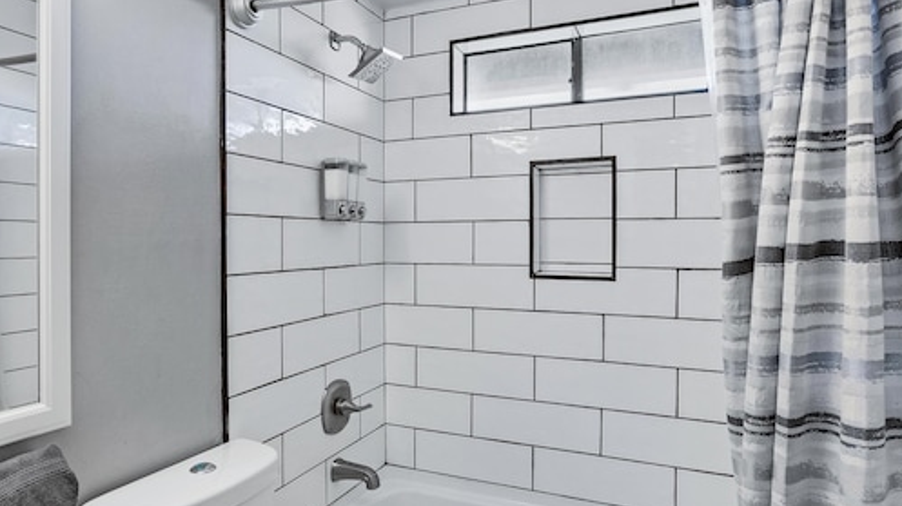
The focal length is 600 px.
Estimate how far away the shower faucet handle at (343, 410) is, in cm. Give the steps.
Edge pixels: (329, 435), (370, 403)
Physical size ≈ 17.7 cm
Apparent size = sqrt((370 - 329)^2 + (435 - 403)^2) = 52 px
Distance = focal length * physical size / apparent size = 600 * 17.7 / 52 = 204.2 cm
